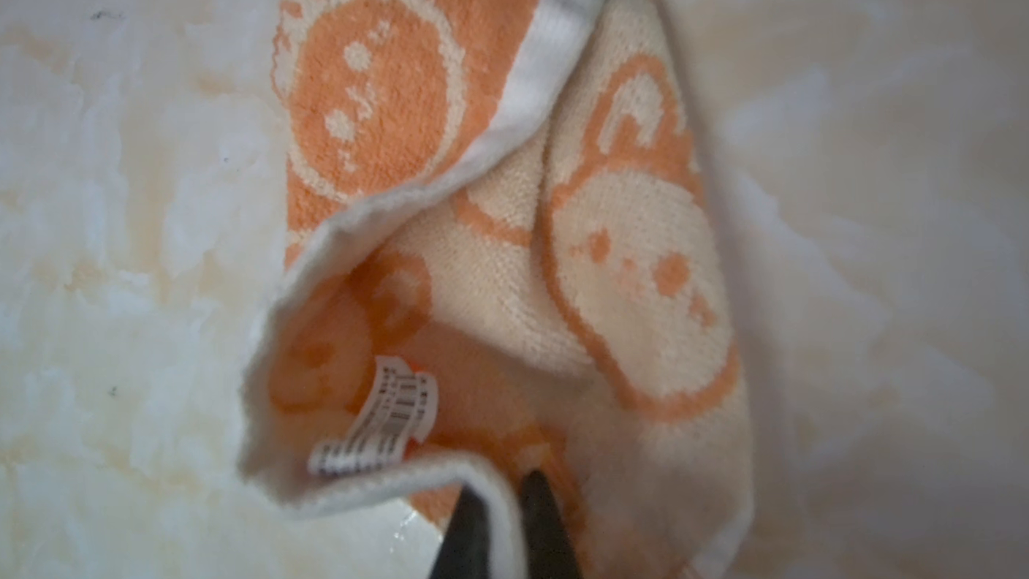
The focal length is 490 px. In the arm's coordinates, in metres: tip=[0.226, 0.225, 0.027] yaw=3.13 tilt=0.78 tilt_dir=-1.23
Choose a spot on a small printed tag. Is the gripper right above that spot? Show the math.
Small printed tag: at (395, 418)
Going straight down, the gripper lands at: (516, 481)
Error right in the image: about -0.019 m
Error up in the image: about 0.014 m
Image right, in the arm's axes = (cos(yaw), sin(yaw)) = (cos(3.13), sin(3.13)) = (-1.000, 0.012)
Image up, in the arm's axes = (-sin(yaw), cos(yaw)) = (-0.012, -1.000)
Move = error right * image right + error up * image up = -0.019 * (-1.000, 0.012) + 0.014 * (-0.012, -1.000) = (0.019, -0.014) m
Target = tip + move = (0.226, 0.225) + (0.019, -0.014) = (0.245, 0.211) m
Distance to move = sqrt(0.019^2 + (-0.014)^2) = 0.024 m
Lined up (within 0.02 m)? 0.024 >= 0.02, so no
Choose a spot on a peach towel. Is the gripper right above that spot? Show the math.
Peach towel: at (501, 248)
Going straight down, the gripper lands at: (516, 481)
Error right in the image: about 0.000 m
Error up in the image: about 0.046 m
Image right, in the arm's axes = (cos(yaw), sin(yaw)) = (cos(3.13), sin(3.13)) = (-1.000, 0.012)
Image up, in the arm's axes = (-sin(yaw), cos(yaw)) = (-0.012, -1.000)
Move = error right * image right + error up * image up = 0.000 * (-1.000, 0.012) + 0.046 * (-0.012, -1.000) = (-0.001, -0.046) m
Target = tip + move = (0.226, 0.225) + (-0.001, -0.046) = (0.225, 0.179) m
Distance to move = sqrt((-0.001)^2 + (-0.046)^2) = 0.046 m
Lined up (within 0.02 m)? 0.046 >= 0.02, so no
